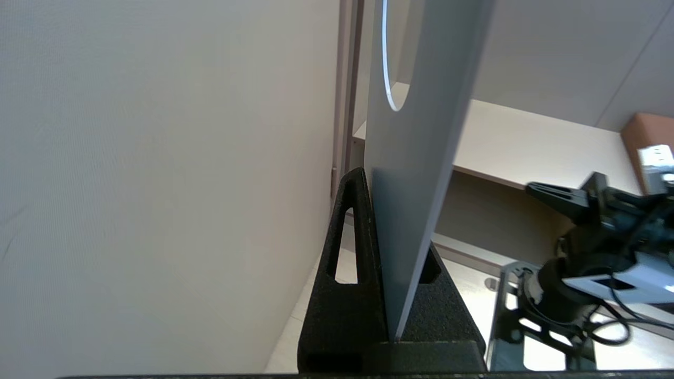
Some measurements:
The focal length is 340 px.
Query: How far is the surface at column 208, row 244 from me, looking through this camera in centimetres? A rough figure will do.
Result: About 52 centimeters
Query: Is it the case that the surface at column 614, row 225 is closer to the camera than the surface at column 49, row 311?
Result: No
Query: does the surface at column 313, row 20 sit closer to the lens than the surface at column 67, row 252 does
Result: No
